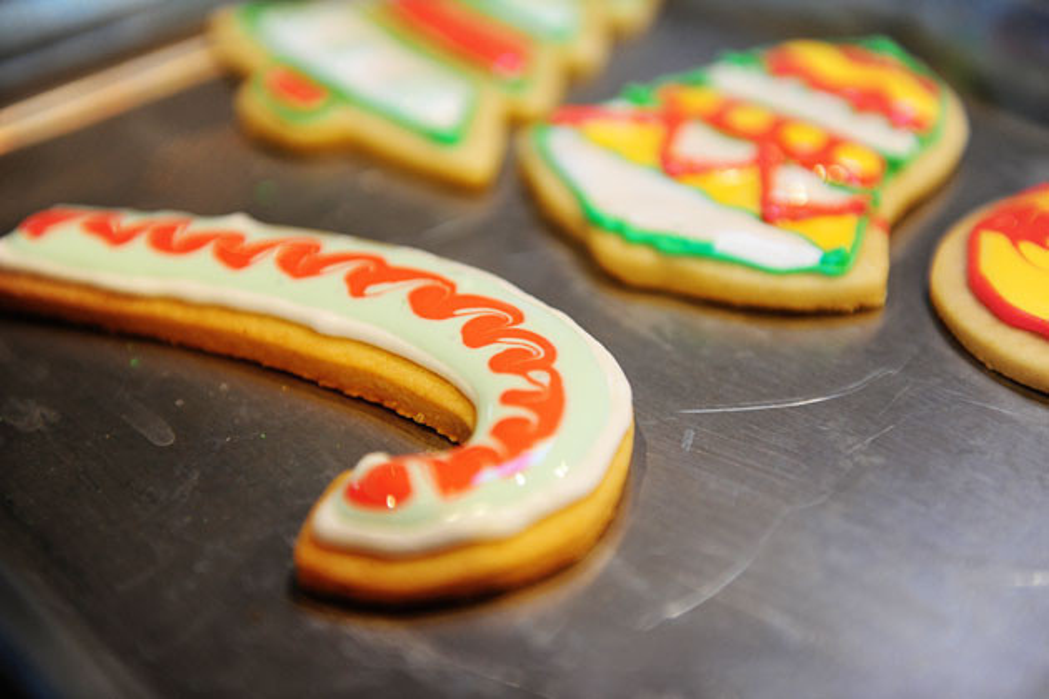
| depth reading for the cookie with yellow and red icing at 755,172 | 0.29 meters |
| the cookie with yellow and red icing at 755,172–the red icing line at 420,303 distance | 0.07 meters |
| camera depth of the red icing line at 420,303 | 0.26 meters |
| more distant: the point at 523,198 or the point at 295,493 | The point at 523,198 |
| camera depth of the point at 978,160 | 0.31 meters |
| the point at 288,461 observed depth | 0.25 meters |
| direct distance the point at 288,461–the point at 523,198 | 0.08 meters |
